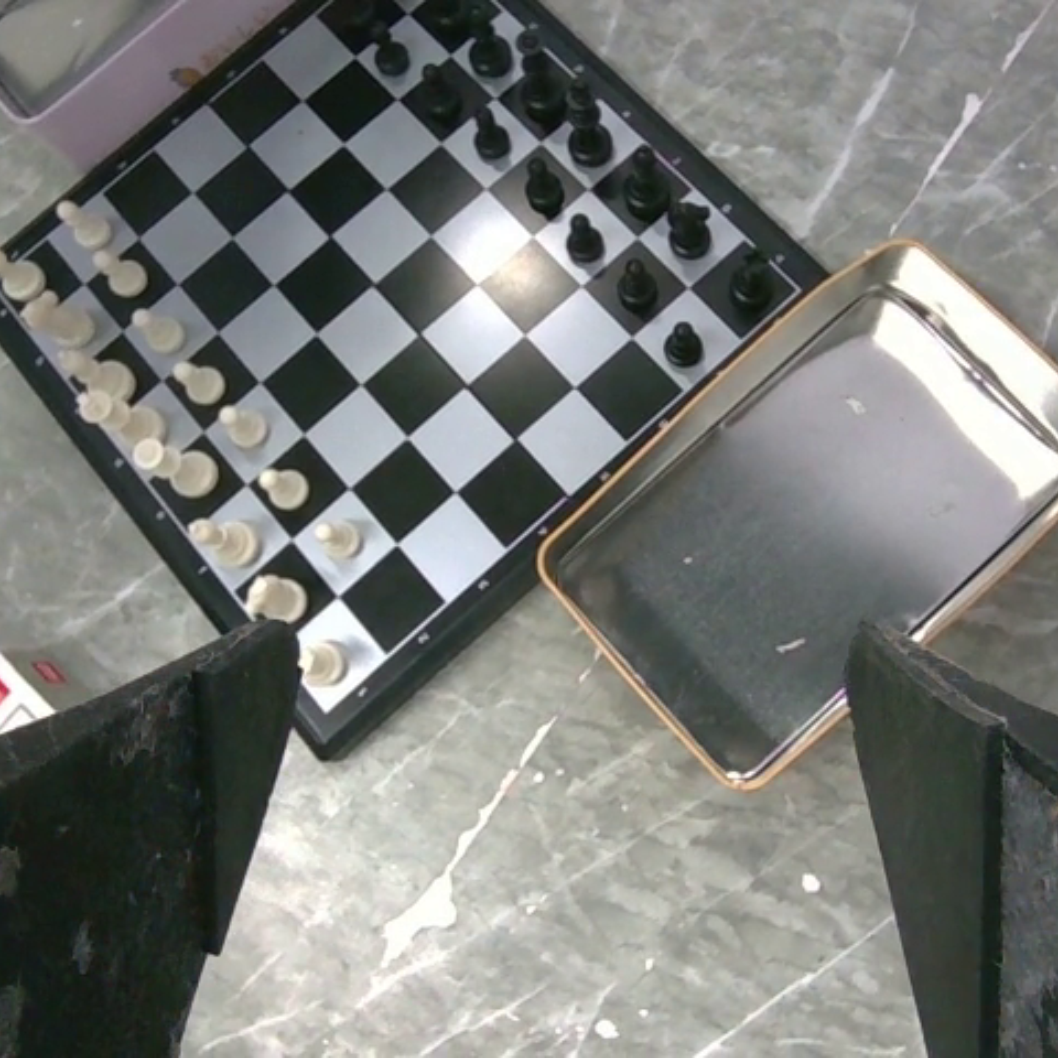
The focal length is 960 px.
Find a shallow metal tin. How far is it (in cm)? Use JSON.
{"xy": [889, 446], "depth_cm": 38.9}
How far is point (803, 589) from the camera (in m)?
0.381
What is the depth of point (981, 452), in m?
0.383
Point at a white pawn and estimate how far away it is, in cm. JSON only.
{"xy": [20, 276], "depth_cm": 42.1}
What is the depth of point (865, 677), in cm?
13.8
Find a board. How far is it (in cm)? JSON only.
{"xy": [441, 358], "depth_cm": 40.0}
